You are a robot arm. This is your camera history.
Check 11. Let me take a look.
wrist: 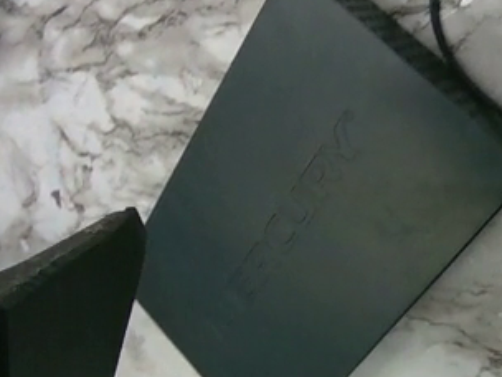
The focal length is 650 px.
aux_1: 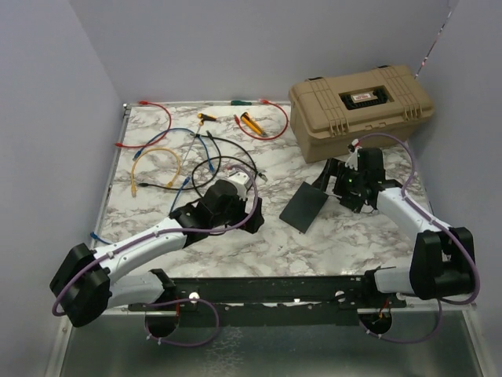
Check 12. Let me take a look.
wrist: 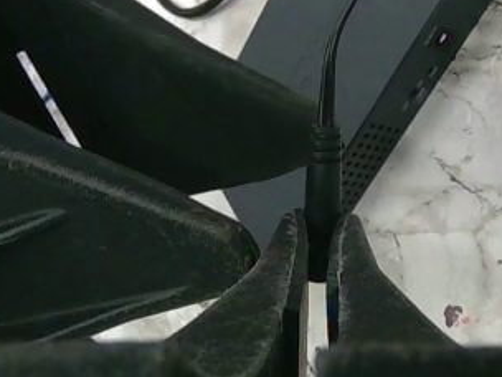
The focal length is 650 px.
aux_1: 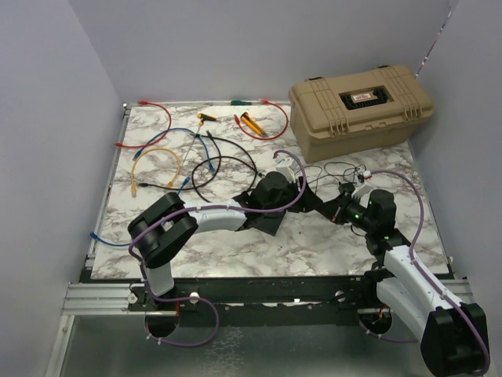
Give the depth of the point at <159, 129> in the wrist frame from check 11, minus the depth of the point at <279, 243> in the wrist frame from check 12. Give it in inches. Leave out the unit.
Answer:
6.5
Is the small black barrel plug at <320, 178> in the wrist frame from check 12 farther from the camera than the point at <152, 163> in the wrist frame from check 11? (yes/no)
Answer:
no
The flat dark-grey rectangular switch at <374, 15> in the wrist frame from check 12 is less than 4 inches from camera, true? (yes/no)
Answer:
no
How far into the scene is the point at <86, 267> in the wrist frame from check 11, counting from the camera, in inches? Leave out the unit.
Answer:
5.0
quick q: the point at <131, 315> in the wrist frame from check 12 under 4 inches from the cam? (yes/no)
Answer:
no
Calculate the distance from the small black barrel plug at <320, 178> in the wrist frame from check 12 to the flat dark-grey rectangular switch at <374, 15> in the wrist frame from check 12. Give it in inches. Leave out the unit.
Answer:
5.6
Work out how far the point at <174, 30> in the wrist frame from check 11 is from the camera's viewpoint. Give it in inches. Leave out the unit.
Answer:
10.6
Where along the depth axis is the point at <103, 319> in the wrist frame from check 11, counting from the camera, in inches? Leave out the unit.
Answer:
5.3
